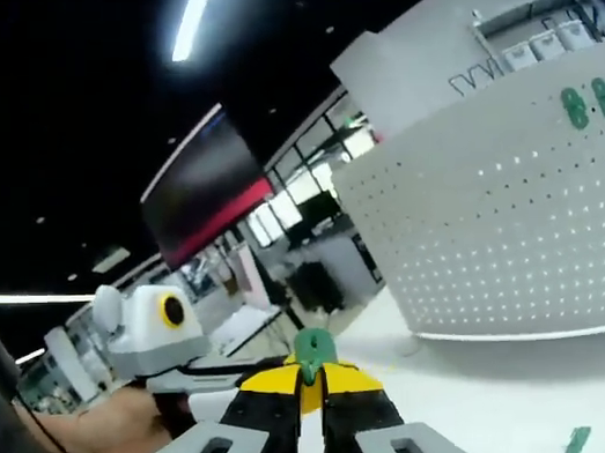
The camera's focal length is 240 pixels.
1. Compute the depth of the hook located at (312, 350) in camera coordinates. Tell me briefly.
0.12 m, roughly.
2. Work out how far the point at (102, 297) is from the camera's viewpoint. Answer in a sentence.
I'd say 0.13 m.
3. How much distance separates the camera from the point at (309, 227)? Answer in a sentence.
I'd say 3.08 m.
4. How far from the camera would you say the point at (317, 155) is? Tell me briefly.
4.54 m, roughly.
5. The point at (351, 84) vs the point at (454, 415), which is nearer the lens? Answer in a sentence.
The point at (454, 415) is closer to the camera.
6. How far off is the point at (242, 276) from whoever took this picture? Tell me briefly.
Approximately 0.93 m.
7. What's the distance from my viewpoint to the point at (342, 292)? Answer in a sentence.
I'd estimate 2.81 m.
